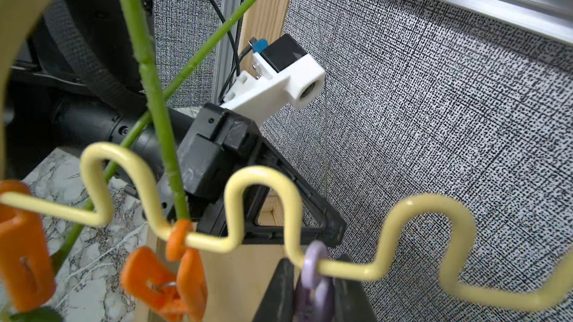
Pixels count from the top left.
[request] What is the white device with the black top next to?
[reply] It is next to the grey speckled panel, above a black mechanical part.
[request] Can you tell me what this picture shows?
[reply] It shows a close-up of a wavy pale yellow rod and green plant stems with small clips, with black and white robotic equipment in front of a grey textured panel.
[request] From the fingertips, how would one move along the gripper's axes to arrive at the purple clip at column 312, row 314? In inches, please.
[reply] 0.0 inches left, 0.0 inches down, 0.5 inches back
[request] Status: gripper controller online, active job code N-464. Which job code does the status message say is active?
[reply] The active job code is N-464.
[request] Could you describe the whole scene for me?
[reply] A wavy pale yellow rod stretches across the foreground, with orange clips and a purple piece near it and green stems rising on the left. Behind it are black mechanical parts and a white device, with a marble-patterned surface at the lower left. A grey speckled panel fills much of the background.
